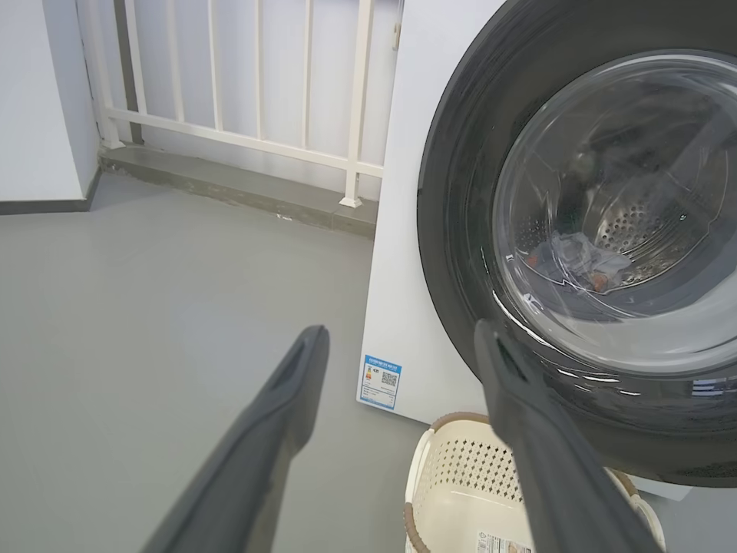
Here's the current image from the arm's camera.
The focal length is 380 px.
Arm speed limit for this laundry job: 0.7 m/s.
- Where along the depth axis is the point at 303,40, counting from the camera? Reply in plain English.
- I'd say 1.032 meters.
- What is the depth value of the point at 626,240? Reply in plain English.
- Roughly 0.430 meters from the viewpoint.
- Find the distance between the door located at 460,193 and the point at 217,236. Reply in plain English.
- That's roughly 0.878 meters.
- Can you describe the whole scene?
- A white front-loading washing machine with a dark, round door stands on a smooth grey floor, with a cream basket in front of it. A white railing runs along a low ledge in the background. Two dark gripper fingers reach in from the bottom of the view.
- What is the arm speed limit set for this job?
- 0.7 m/s
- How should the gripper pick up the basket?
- Grip its rim and lift gently, keeping it level.
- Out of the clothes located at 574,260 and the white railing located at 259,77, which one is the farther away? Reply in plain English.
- the white railing
